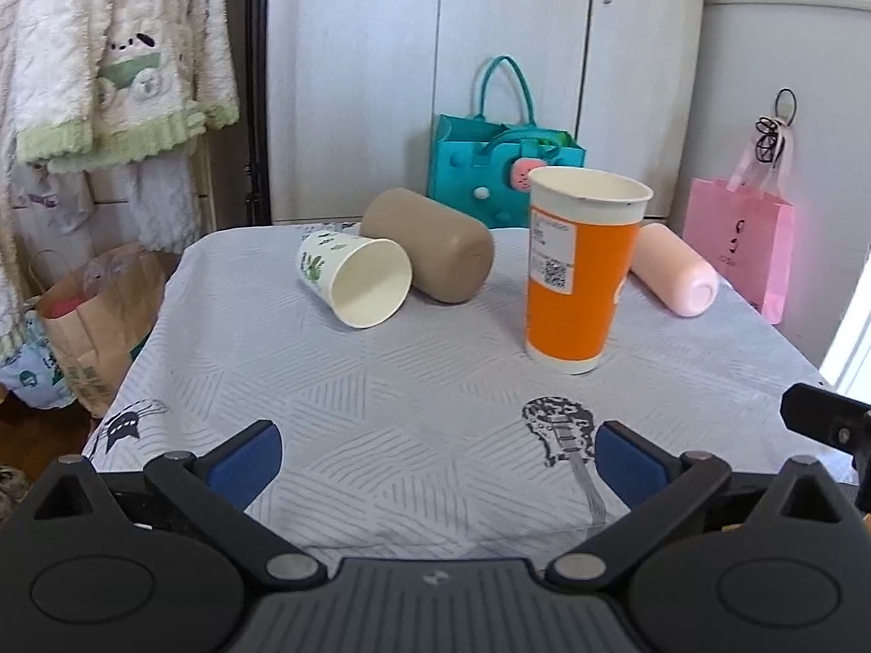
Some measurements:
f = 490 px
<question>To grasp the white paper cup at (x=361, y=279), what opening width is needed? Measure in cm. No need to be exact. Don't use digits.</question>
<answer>Nine centimetres</answer>
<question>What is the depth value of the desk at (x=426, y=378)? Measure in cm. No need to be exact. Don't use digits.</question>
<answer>Thirty-two centimetres</answer>
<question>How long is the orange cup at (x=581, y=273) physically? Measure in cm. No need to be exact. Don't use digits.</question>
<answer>Fourteen centimetres</answer>
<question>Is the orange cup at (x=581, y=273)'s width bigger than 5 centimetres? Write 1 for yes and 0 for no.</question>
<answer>1</answer>
